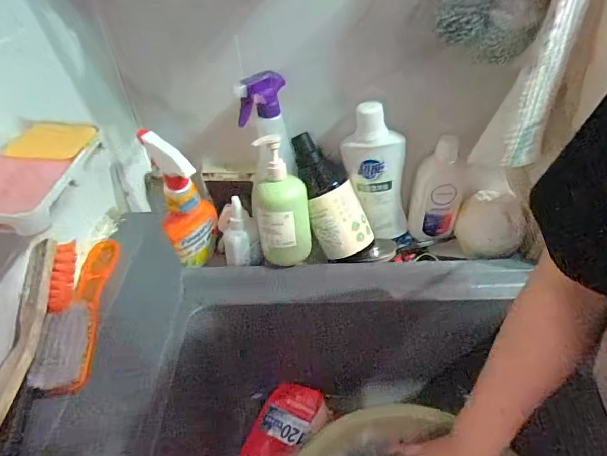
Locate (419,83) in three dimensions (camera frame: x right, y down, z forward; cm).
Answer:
(18.1, -22.6, 60.9)

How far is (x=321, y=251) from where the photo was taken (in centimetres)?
63.6

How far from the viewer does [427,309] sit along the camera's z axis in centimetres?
57.3

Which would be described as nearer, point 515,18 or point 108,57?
point 515,18

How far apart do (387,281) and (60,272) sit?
0.41 meters

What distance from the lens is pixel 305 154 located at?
0.60 meters

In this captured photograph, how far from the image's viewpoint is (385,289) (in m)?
0.57

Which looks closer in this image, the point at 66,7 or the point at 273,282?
the point at 66,7

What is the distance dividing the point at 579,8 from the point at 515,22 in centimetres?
5.8

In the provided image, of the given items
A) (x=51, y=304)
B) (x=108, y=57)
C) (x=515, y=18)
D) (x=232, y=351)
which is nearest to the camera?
(x=51, y=304)

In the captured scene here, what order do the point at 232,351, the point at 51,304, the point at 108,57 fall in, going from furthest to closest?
the point at 232,351 → the point at 108,57 → the point at 51,304

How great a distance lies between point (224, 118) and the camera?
2.048ft

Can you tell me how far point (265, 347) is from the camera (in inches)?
23.89

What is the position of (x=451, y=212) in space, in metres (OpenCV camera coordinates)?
(0.242, -0.025, 0.635)

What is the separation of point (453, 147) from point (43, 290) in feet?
1.79

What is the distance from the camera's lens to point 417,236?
26.68 inches

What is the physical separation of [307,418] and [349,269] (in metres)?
0.26

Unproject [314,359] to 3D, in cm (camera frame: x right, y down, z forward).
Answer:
(1.7, 21.0, 61.9)

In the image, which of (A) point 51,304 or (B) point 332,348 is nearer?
(A) point 51,304

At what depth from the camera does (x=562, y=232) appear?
1.179 ft

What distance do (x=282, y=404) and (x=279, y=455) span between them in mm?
73

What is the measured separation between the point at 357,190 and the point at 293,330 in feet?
0.80

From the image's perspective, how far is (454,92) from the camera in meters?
0.62
